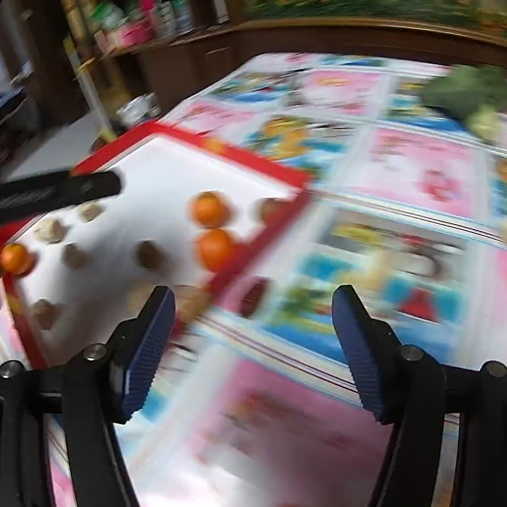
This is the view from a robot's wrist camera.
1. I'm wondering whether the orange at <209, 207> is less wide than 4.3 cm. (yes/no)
Yes
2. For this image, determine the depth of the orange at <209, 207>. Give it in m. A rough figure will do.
0.24 m
